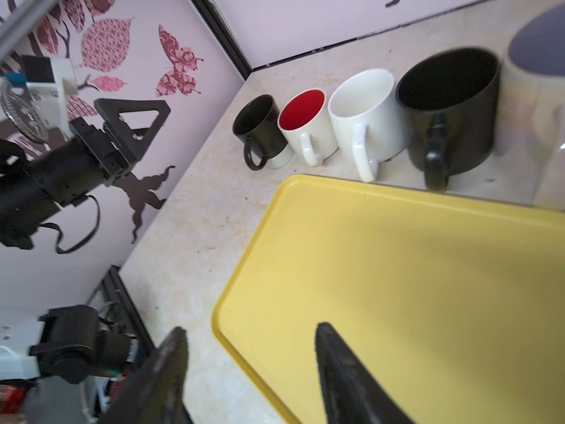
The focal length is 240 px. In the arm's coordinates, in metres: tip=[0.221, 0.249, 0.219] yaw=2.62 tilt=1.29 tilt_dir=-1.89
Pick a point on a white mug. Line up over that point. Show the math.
White mug: pixel (369, 121)
Going straight down, the gripper lands at: (377, 394)
Gap right in the picture ≈ 0.098 m, after correcting for the viewing angle (in raw pixels, the point is left of the landing spot)
Gap up in the picture ≈ 0.231 m
Picture right, in the arm's axes = (cos(yaw), sin(yaw)) = (cos(2.62), sin(2.62)) = (-0.867, 0.498)
Picture up, in the arm's axes = (-sin(yaw), cos(yaw)) = (-0.498, -0.867)
Move = gap right × picture right + gap up × picture up = 0.098 × (-0.867, 0.498) + 0.231 × (-0.498, -0.867) = (-0.200, -0.151) m
Target = tip + move = (0.221, 0.249) + (-0.200, -0.151) = (0.021, 0.098) m
Length of the move = √((-0.200)² + (-0.151)²) = 0.251 m
Already lined up (within 0.02 m)? 0.251 ≥ 0.02, so no
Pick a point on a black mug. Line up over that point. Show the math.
Black mug: pixel (447, 90)
Going straight down, the gripper lands at: (377, 394)
Gap right in the picture ≈ 0.179 m
Gap up in the picture ≈ 0.234 m
Picture right, in the arm's axes = (cos(yaw), sin(yaw)) = (cos(2.62), sin(2.62)) = (-0.867, 0.498)
Picture up, in the arm's axes = (-sin(yaw), cos(yaw)) = (-0.498, -0.867)
Move = gap right × picture right + gap up × picture up = 0.179 × (-0.867, 0.498) + 0.234 × (-0.498, -0.867) = (-0.272, -0.114) m
Target = tip + move = (0.221, 0.249) + (-0.272, -0.114) = (-0.051, 0.135) m
Length of the move = √((-0.272)² + (-0.114)²) = 0.295 m
Already lined up (within 0.02 m)? 0.295 ≥ 0.02, so no
